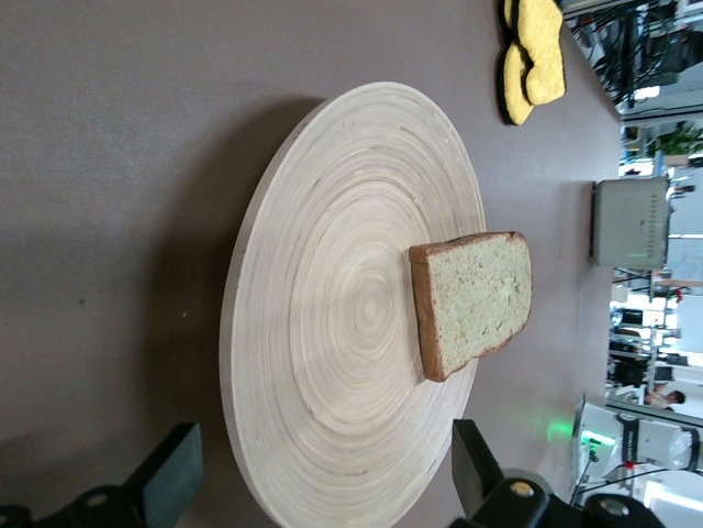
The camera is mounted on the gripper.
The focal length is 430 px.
I want to know the distance between the gripper fingertips and the bread at <472, 281>. Answer in millimetres. Number only.

243

What is the forward (approach-axis) distance from the jaw tips to the round light-wood plate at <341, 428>, in millimetres? Number only.

117

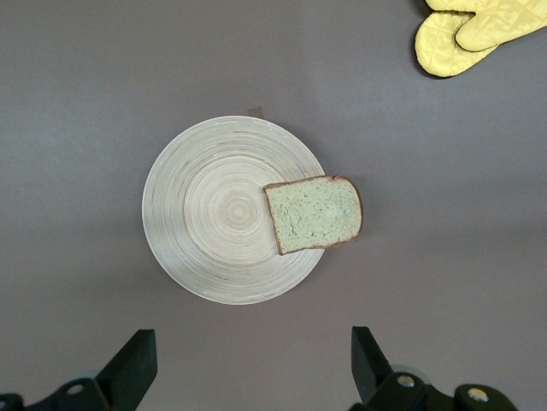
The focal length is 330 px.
I want to know the distance between the gripper fingertips and the plate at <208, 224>. Answer in millimetres. Number only.

406

What is the forward (approach-axis) distance from the jaw tips to the bread, in millimetres? Number only.

344

